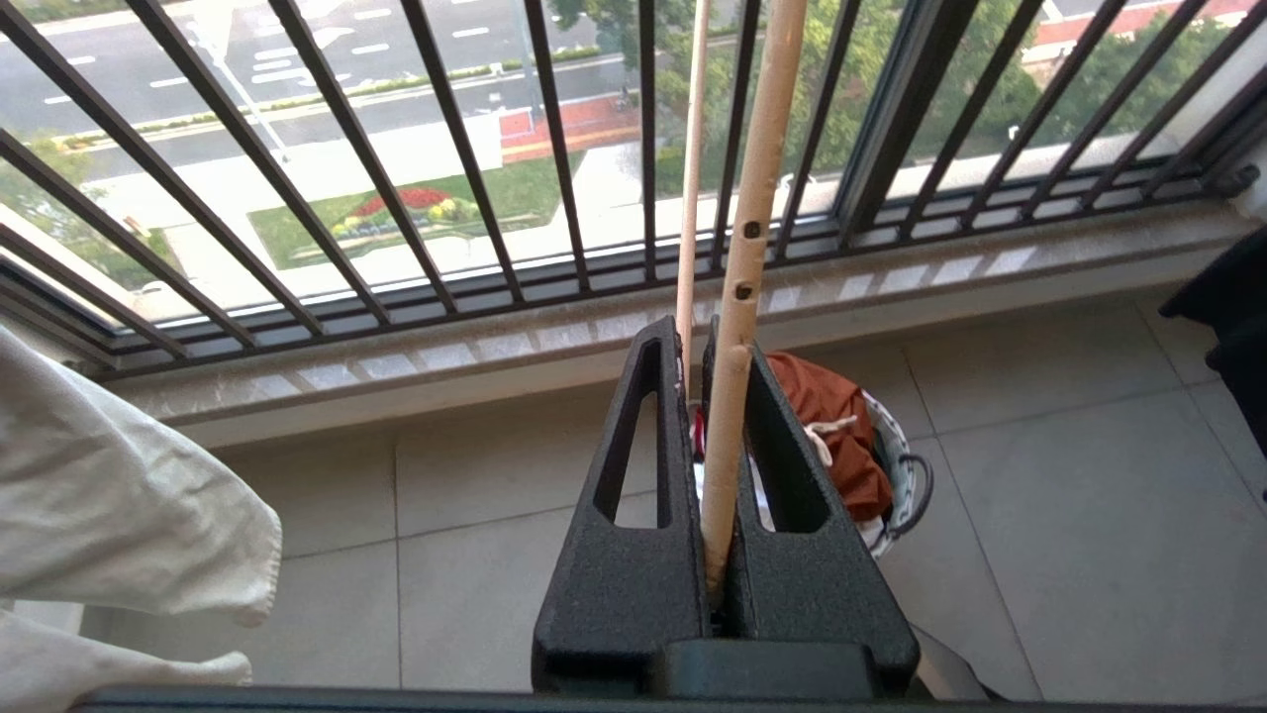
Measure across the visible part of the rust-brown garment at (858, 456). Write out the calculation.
Actual size ~ 26.2 cm
Edges: (806, 361), (887, 509)
Apparent size = sqrt((887 - 806)**2 + (509 - 361)**2) = 169 px
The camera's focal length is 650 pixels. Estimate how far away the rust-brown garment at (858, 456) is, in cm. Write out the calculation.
Depth = focal length * actual size / apparent size = 650 * 26.2 / 169 = 100.8 cm
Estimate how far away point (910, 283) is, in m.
1.279
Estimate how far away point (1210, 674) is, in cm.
123.3
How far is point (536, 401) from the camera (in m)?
1.480
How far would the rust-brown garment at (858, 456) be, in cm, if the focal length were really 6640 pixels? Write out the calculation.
Depth = focal length * actual size / apparent size = 6640 * 26.2 / 169 = 1029.4 cm
